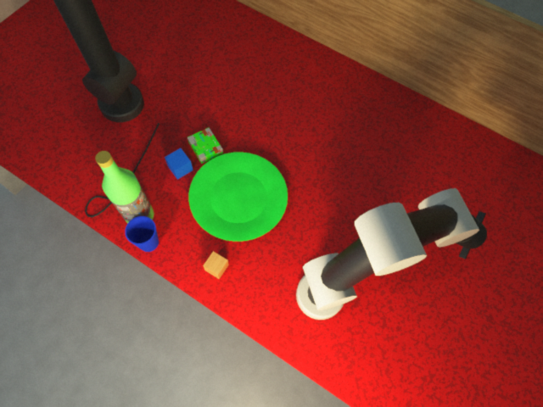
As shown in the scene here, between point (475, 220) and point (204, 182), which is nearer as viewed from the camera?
point (475, 220)

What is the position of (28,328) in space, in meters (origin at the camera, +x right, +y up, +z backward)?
(-0.937, -0.483, -1.614)

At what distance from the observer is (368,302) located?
41.32 inches

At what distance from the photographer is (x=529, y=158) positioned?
124.7 centimetres

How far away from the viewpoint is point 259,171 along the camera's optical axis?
1178 millimetres

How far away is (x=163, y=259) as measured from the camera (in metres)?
1.071

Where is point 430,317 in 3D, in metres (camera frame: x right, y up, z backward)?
(0.395, -0.284, -1.041)

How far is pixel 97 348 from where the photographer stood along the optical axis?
1.595 metres

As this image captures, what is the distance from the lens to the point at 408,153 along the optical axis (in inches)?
48.62

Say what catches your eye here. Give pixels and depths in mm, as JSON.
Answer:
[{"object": "block", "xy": [179, 163], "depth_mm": 1131}, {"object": "cup", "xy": [142, 233], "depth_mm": 1082}, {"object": "plate", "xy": [237, 197], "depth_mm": 1149}]

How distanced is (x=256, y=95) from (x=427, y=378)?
0.909 metres

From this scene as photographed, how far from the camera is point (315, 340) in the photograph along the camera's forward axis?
3.301ft

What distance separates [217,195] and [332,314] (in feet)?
1.429

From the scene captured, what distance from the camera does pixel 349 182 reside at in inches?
46.73

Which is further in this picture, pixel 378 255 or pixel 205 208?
pixel 205 208

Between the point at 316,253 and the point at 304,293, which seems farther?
the point at 316,253

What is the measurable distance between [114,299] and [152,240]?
2.628ft

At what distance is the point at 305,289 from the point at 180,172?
1.514 ft
